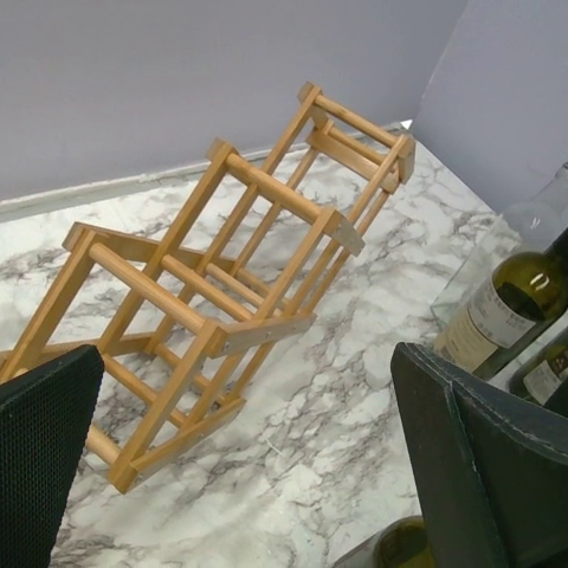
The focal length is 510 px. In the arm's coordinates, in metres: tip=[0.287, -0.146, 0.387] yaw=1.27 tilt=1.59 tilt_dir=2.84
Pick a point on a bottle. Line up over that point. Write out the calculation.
Bottle: pixel (518, 302)
Spot straight below the gripper: below the image
Offset right in the image ≈ 0.285 m
Offset up in the image ≈ 0.217 m
Image right, in the arm's axes = (cos(yaw), sin(yaw)) = (cos(1.27), sin(1.27)) = (0.296, 0.955)
Image up, in the arm's axes = (-sin(yaw), cos(yaw)) = (-0.955, 0.296)
Move = offset right × image right + offset up × image up = 0.285 × (0.296, 0.955) + 0.217 × (-0.955, 0.296) = (-0.123, 0.336) m
Target = tip + move = (0.287, -0.146) + (-0.123, 0.336) = (0.164, 0.190) m
Distance to move = √((-0.123)² + 0.336²) = 0.358 m
Lined up before moving (within 0.02 m)? 0.358 ≥ 0.02, so no
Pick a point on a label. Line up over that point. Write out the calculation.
Label: pixel (484, 330)
Spot straight below the gripper: below the image
Offset right in the image ≈ 0.278 m
Offset up in the image ≈ 0.218 m
Image right, in the arm's axes = (cos(yaw), sin(yaw)) = (cos(1.27), sin(1.27)) = (0.296, 0.955)
Image up, in the arm's axes = (-sin(yaw), cos(yaw)) = (-0.955, 0.296)
Move = offset right × image right + offset up × image up = 0.278 × (0.296, 0.955) + 0.218 × (-0.955, 0.296) = (-0.126, 0.330) m
Target = tip + move = (0.287, -0.146) + (-0.126, 0.330) = (0.161, 0.184) m
Distance to move = √((-0.126)² + 0.330²) = 0.353 m
Lined up before moving (within 0.02 m)? 0.353 ≥ 0.02, so no
